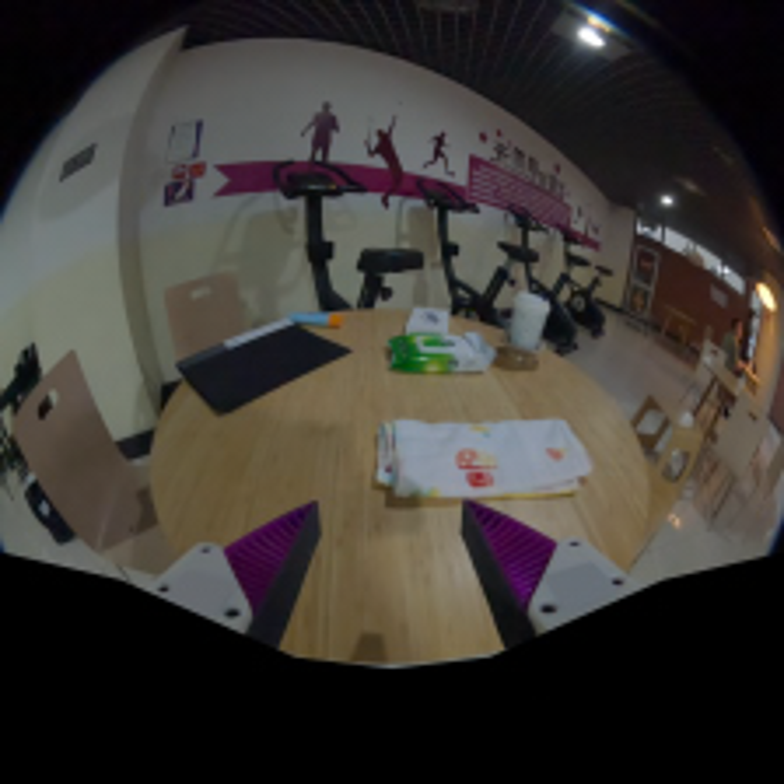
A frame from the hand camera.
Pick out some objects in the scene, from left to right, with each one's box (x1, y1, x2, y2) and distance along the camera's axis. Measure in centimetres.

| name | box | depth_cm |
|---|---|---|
| brown object | [150, 308, 648, 662] | 26.4 |
| brown object | [164, 273, 245, 360] | 114.2 |
| black mat | [178, 326, 350, 413] | 51.7 |
| black exercise bike | [273, 161, 424, 312] | 133.1 |
| blue and orange tube | [287, 312, 343, 329] | 78.4 |
| folded white cloth | [378, 420, 592, 497] | 36.6 |
| green wet wipes pack | [388, 332, 494, 374] | 60.2 |
| white tissue box | [406, 308, 448, 336] | 79.0 |
| brown object | [494, 346, 539, 371] | 66.7 |
| white plastic cup | [511, 290, 550, 350] | 62.2 |

